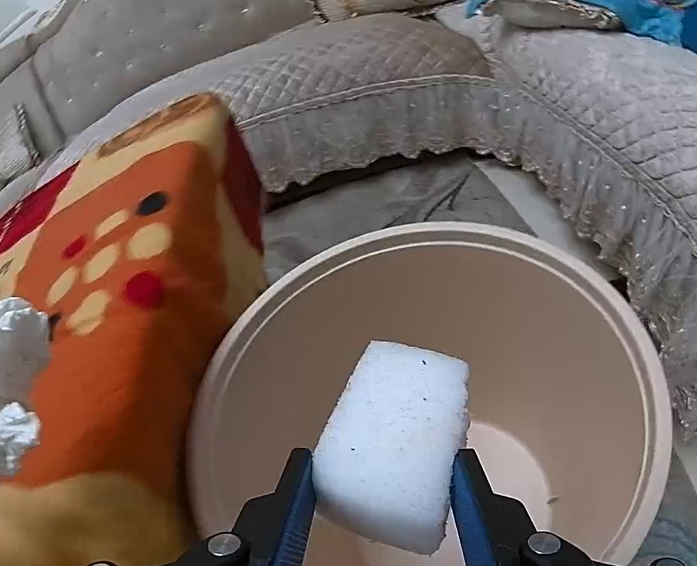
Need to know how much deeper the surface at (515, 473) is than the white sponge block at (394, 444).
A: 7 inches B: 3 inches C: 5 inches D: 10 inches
D
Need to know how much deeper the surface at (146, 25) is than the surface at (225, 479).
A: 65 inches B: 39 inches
B
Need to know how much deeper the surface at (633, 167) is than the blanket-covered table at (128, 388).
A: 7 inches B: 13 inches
B
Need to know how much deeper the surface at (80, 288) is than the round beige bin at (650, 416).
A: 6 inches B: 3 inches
B
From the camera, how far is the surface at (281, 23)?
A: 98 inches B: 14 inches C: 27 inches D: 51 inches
D
